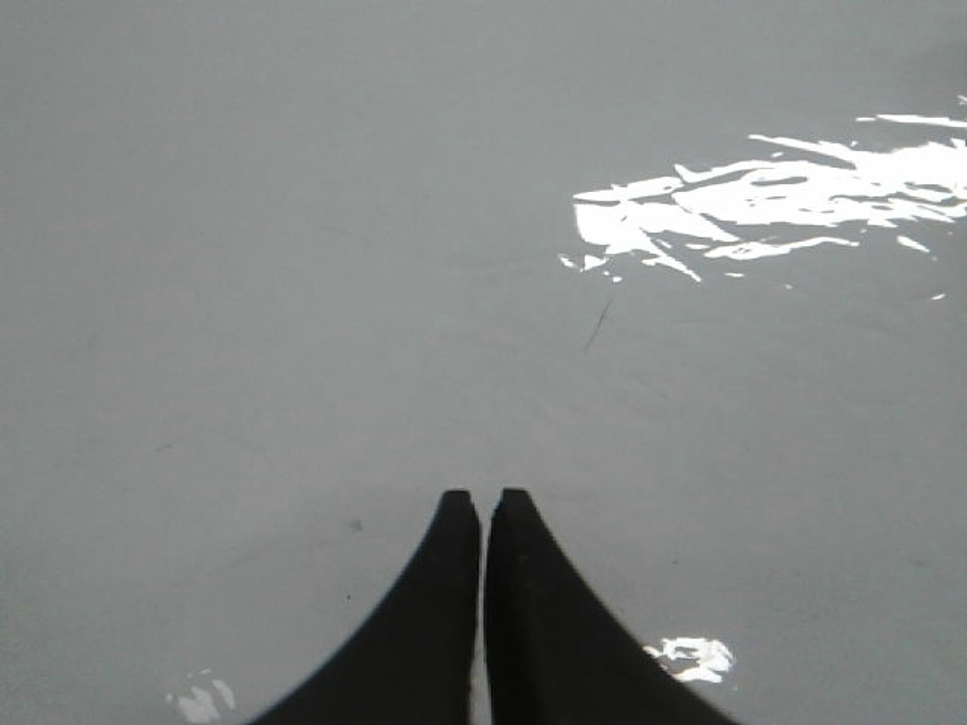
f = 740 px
1. how far from the board at pixel (302, 272) are the gripper tips right now
Options: 426 millimeters | 290 millimeters | 197 millimeters | 134 millimeters
134 millimeters
